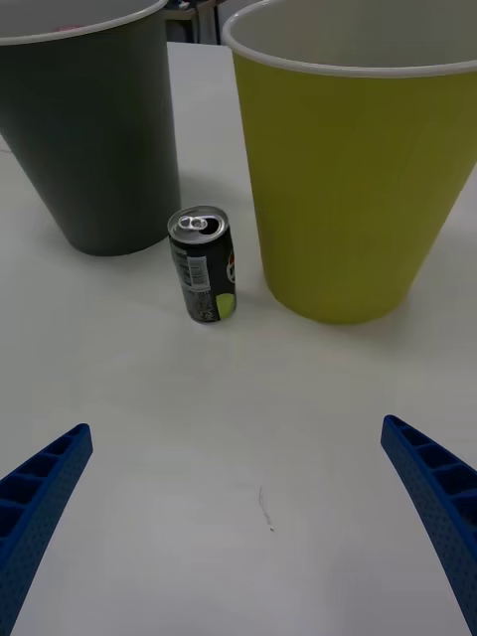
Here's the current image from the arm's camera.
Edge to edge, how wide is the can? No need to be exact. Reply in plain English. It measures about 0.05 m.
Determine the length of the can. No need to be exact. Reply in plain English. 0.11 m or so.
